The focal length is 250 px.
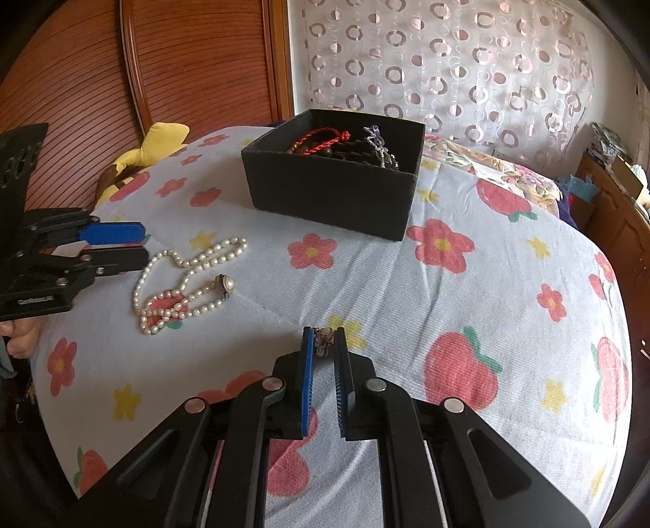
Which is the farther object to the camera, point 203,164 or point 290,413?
point 203,164

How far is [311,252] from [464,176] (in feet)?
0.699

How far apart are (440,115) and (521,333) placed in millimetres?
1951

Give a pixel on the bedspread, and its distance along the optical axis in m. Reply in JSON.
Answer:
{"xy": [467, 309], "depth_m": 0.138}

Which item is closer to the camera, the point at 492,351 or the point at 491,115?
the point at 492,351

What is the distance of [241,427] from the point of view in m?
0.057

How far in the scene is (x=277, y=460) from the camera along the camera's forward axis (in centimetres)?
9.0

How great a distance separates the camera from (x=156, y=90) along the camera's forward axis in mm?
521

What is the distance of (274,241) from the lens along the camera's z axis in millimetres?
181

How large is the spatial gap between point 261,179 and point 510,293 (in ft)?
0.668

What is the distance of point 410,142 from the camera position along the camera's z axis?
8.37 inches

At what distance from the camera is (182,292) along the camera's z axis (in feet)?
0.501

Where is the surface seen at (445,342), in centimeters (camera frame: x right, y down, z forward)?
(6.8, 3.9, 12.5)

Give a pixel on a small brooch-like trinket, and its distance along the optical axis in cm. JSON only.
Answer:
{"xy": [324, 340], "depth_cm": 12.6}

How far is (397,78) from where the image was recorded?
1387mm

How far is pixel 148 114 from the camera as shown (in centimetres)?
54.1

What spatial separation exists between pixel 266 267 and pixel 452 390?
0.447 feet

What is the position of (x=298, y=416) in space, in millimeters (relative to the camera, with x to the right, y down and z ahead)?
(-8, 44, 68)

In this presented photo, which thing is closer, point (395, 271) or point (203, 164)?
point (395, 271)
